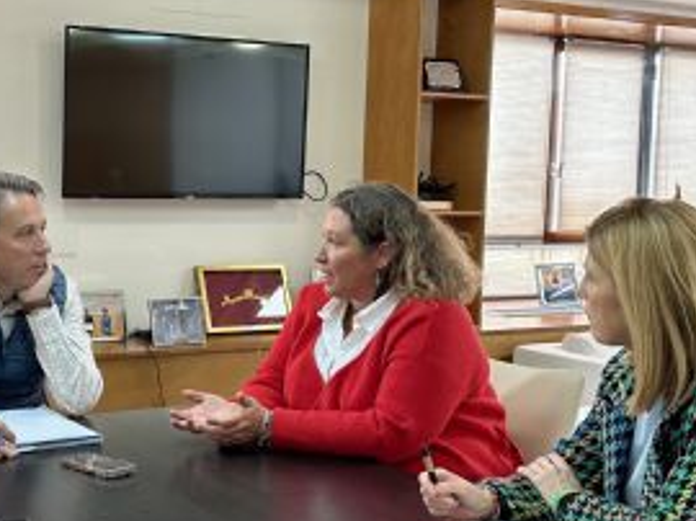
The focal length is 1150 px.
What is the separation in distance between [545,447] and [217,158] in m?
2.08

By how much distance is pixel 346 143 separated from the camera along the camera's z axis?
16.1ft

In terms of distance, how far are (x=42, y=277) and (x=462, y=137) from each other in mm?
2684

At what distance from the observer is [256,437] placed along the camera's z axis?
2.51 m

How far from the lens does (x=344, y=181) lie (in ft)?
16.2

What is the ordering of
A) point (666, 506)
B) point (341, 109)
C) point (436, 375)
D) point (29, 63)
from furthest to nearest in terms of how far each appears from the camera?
1. point (341, 109)
2. point (29, 63)
3. point (436, 375)
4. point (666, 506)

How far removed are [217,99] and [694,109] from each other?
3.32 metres

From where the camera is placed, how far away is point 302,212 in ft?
15.9

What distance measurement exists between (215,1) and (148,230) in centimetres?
94

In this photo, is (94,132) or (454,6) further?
(454,6)

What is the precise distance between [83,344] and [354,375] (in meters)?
0.68

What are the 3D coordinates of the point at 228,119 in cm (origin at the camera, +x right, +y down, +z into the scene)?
(-47, -55, 451)

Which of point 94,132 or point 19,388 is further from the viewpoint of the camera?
point 94,132

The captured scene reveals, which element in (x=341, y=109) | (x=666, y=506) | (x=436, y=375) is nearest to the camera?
(x=666, y=506)

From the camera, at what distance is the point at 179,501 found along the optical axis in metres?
2.12

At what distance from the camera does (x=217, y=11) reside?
14.8 ft

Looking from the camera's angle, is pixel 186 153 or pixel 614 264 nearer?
pixel 614 264

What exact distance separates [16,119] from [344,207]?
1867 mm

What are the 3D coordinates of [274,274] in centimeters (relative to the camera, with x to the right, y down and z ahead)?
(-30, 6, 471)

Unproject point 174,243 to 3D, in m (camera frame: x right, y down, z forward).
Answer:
(-0.69, -0.07, 4.51)

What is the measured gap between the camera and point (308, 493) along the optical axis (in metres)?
2.23

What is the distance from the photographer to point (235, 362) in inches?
171

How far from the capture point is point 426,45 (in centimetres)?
510
